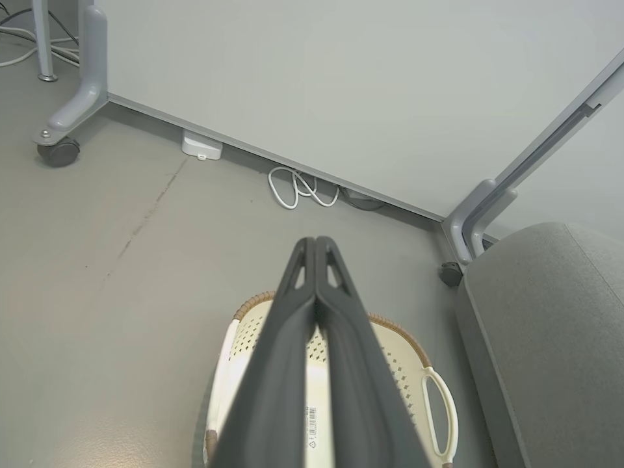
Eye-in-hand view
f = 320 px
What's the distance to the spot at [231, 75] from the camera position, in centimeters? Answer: ~66 centimeters
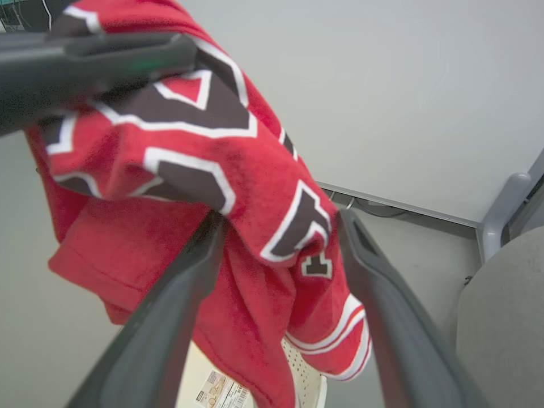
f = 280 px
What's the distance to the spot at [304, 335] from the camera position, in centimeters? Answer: ~12 centimeters
